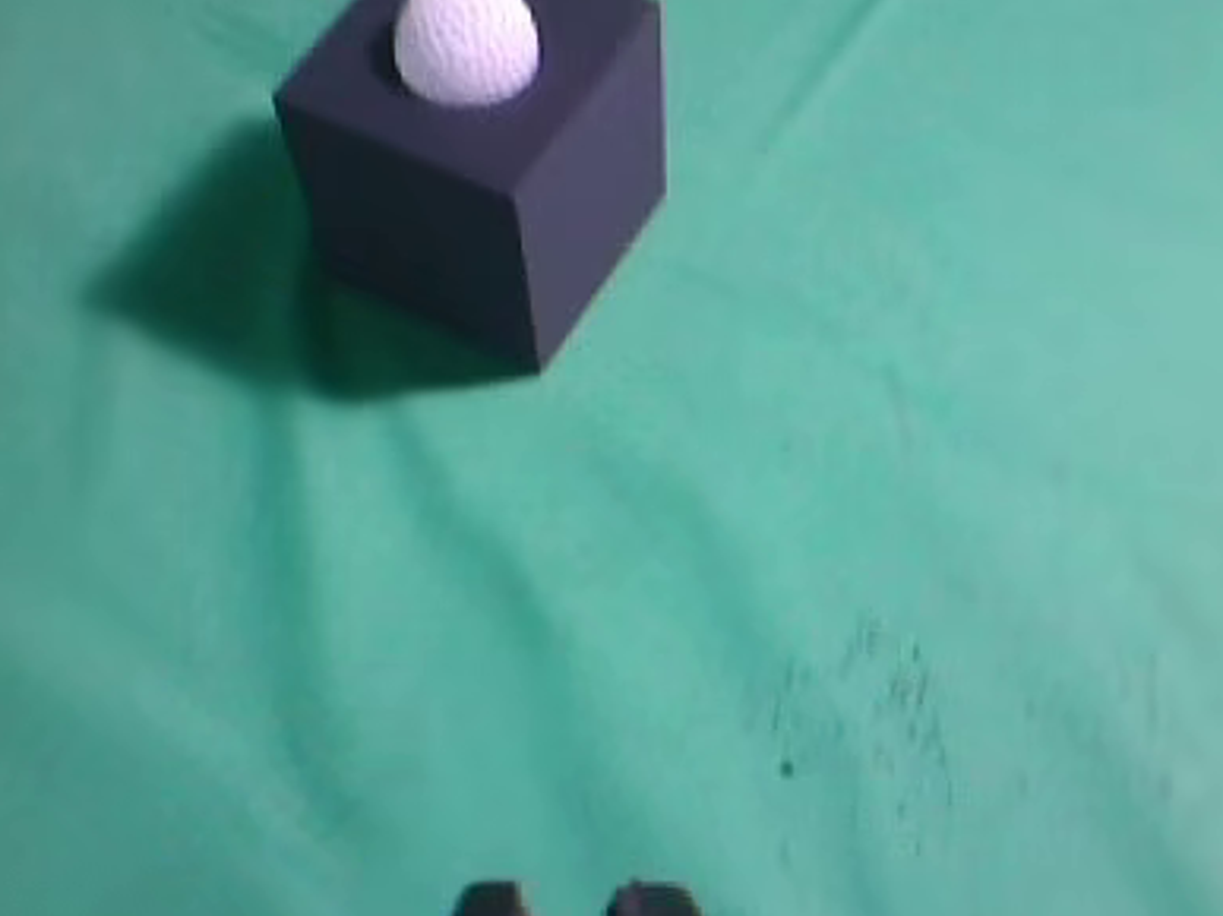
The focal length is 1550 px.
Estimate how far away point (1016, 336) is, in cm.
48.1
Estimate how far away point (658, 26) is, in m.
0.449
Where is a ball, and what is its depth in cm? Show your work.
Location: (462, 26)
Opposite edges: (396, 36), (538, 36)
Size in the image = 538 - 396 = 142 px
Real size ≈ 3.9 cm
Distance = focal length × real size / size in the image = 1550 × 3.9 / 142 = 42.6 cm
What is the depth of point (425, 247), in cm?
45.8
